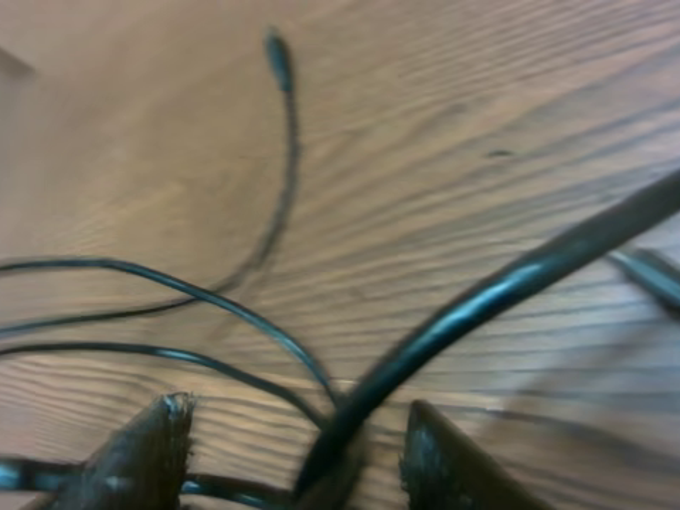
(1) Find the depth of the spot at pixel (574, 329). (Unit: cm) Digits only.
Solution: 15.1
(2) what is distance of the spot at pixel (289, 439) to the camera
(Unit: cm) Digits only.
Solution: 19.5
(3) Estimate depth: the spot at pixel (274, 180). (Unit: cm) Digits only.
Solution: 25.2
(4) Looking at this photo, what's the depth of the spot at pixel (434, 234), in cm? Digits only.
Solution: 18.8
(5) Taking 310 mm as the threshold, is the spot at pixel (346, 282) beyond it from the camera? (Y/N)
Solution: N
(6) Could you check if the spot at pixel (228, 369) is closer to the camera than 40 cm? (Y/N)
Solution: Y
